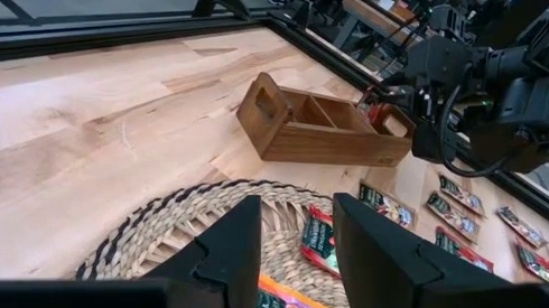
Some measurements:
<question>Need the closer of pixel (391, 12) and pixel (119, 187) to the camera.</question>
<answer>pixel (119, 187)</answer>
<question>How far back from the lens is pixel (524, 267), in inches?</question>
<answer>19.2</answer>
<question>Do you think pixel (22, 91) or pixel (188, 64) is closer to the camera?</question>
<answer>pixel (22, 91)</answer>
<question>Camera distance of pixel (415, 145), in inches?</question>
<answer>16.2</answer>
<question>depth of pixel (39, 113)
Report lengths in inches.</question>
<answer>11.1</answer>
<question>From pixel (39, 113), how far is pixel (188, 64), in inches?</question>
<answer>8.5</answer>
